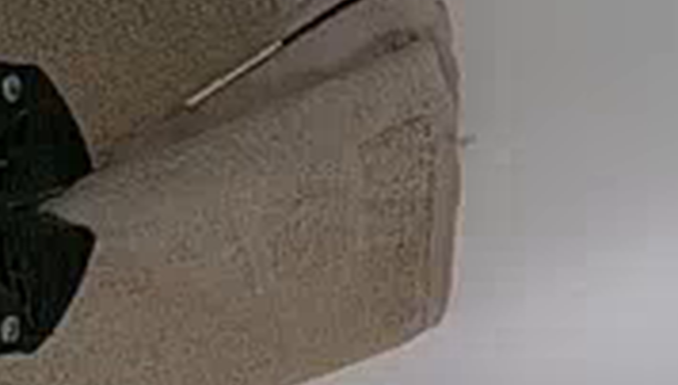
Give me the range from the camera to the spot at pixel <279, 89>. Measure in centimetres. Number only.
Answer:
28.5
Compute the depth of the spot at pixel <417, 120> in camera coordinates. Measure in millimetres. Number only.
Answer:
280
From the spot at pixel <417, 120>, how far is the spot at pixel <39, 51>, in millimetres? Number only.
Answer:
126
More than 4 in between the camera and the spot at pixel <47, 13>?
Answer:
Yes.
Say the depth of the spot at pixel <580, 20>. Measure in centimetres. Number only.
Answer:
33.6
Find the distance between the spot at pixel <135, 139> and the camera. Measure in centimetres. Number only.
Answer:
28.8
